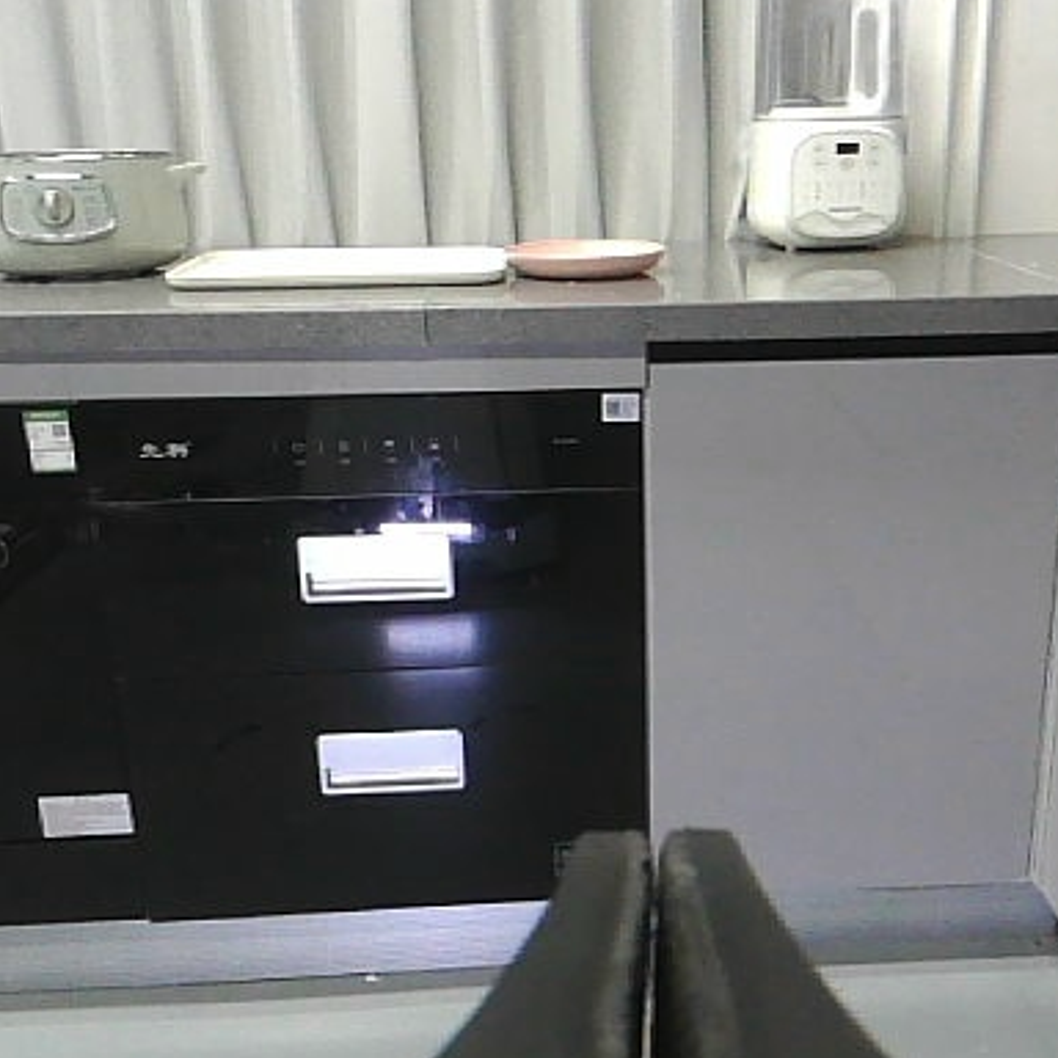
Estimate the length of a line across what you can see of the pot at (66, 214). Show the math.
True size: about 13.2 cm
Edge pixels: (66, 152), (66, 274)
Size in pixels = 274 - 152 = 122 px
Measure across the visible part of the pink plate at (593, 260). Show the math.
True size: about 17.3 cm
Edge pixels: (508, 260), (657, 260)
Size in pixels = 657 - 508 = 149 px
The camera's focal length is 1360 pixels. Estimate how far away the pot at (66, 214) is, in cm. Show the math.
Depth = focal length * true size / size in pixels = 1360 * 13.2 / 122 = 147.1 cm
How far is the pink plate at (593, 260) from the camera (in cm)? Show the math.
Depth = focal length * true size / size in pixels = 1360 * 17.3 / 149 = 157.9 cm
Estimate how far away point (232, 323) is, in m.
1.380
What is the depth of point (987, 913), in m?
1.714
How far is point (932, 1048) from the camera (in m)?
1.560
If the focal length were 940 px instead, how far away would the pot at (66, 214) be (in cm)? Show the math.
Depth = focal length * true size / size in pixels = 940 * 13.2 / 122 = 101.7 cm
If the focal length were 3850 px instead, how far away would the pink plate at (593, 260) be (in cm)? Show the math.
Depth = focal length * true size / size in pixels = 3850 * 17.3 / 149 = 447.0 cm
